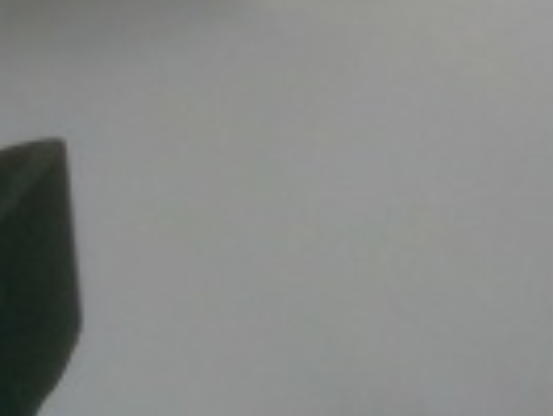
(1) Would you say pixel column 550, row 260 sits under 40 centimeters away from the camera?
A: No B: Yes
Solution: B: Yes
(2) I'd like the distance from the camera to pixel column 189, row 27.
A: 34.8 centimeters B: 18.8 centimeters
Solution: A: 34.8 centimeters
(3) What depth does the camera see pixel column 172, row 355 at?
A: 23.3 centimeters B: 10.6 centimeters
Solution: A: 23.3 centimeters
(4) Pixel column 276, row 239 vs pixel column 2, row 39: is the first one farther from the camera?
A: Yes B: No
Solution: B: No
